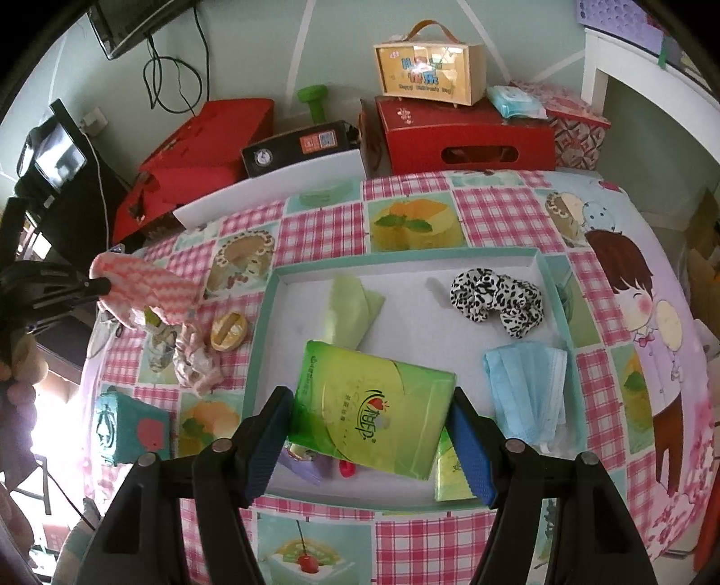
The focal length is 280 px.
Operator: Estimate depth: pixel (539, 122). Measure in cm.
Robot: 34.9cm
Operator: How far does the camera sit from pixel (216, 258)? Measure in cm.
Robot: 37.5cm
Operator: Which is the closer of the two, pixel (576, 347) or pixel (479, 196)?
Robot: pixel (576, 347)
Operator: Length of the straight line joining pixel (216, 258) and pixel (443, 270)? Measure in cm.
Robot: 32.7cm
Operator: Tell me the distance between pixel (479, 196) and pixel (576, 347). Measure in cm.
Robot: 22.8cm
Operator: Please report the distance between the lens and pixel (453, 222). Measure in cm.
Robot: 31.4cm
